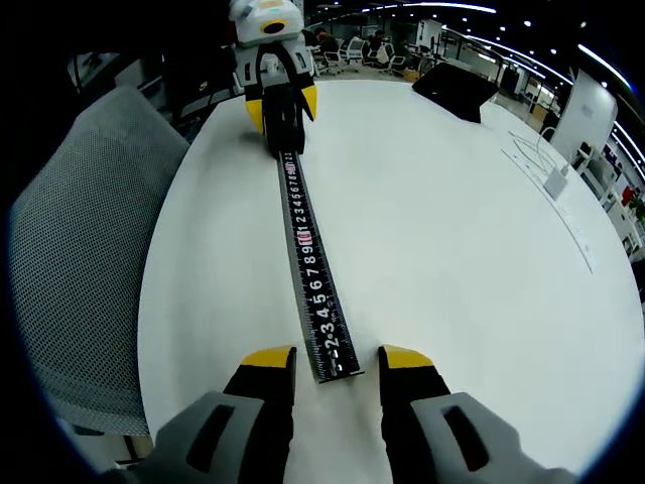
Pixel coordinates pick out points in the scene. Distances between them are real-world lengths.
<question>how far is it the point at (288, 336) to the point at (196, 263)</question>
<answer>About 10.7 centimetres</answer>
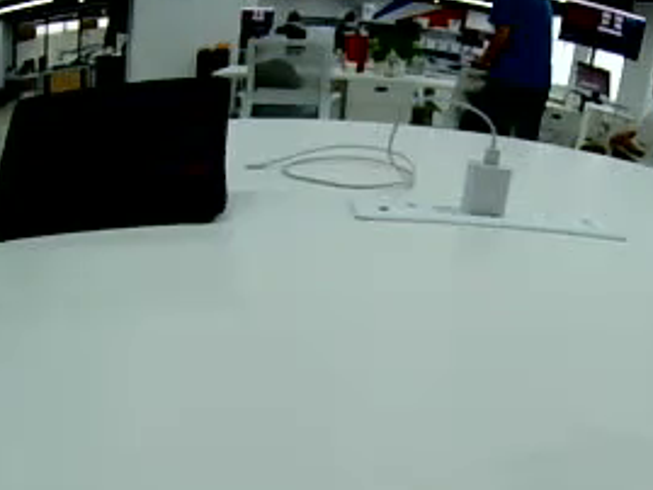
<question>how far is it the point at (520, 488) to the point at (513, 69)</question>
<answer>About 307.9 centimetres</answer>
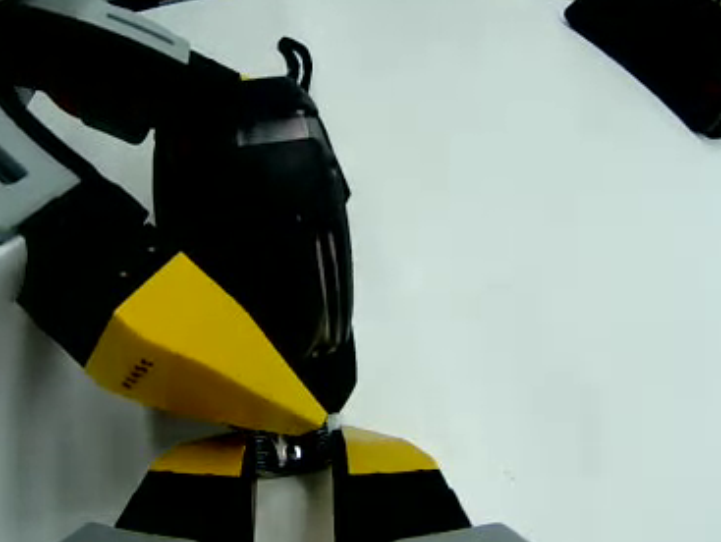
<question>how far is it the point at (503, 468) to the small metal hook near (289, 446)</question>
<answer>About 7.3 centimetres</answer>
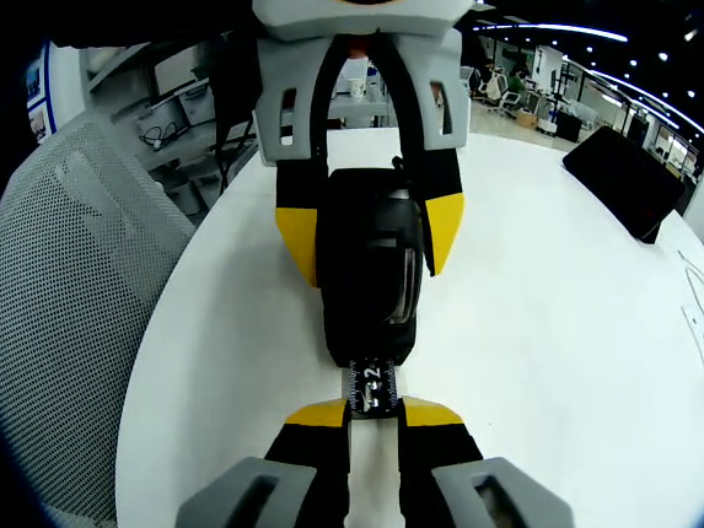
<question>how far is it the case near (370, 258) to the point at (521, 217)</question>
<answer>About 21.8 centimetres</answer>
